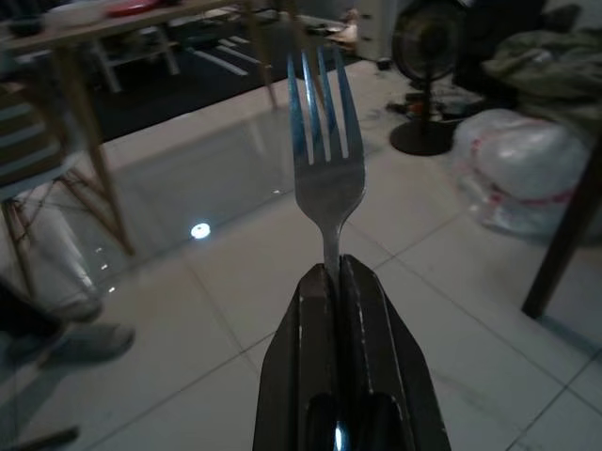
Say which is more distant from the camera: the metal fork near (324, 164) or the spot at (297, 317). the metal fork near (324, 164)
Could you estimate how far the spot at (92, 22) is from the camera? 113.6cm
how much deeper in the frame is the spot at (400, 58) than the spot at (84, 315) 37.6cm
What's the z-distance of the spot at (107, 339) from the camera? 103.2cm
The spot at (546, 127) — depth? 109.2cm
